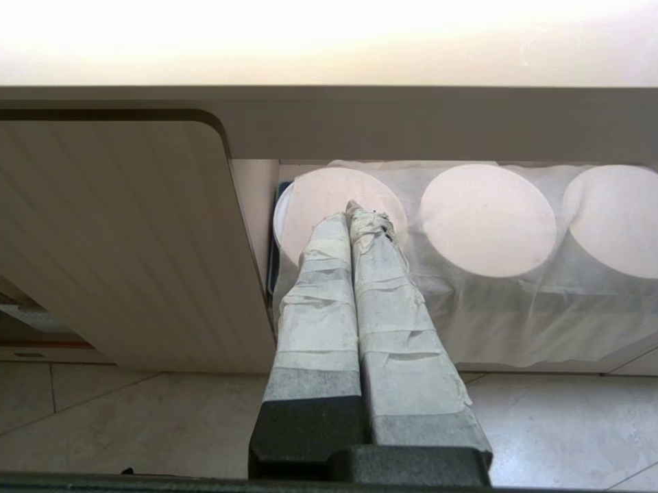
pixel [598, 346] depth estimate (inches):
35
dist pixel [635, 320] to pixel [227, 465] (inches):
36
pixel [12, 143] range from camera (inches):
16
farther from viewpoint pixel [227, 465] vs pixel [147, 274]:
pixel [227, 465]
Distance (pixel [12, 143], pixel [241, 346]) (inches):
24
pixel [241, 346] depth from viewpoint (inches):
36
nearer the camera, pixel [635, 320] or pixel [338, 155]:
pixel [338, 155]
